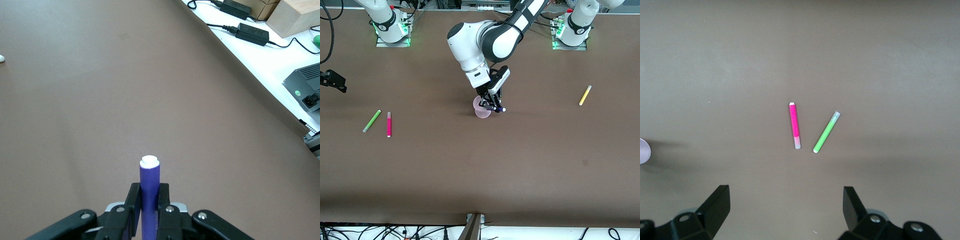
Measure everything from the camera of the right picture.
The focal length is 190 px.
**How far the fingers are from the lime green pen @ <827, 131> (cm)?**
39.5 cm

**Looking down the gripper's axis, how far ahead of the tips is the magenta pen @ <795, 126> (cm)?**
38.4 cm

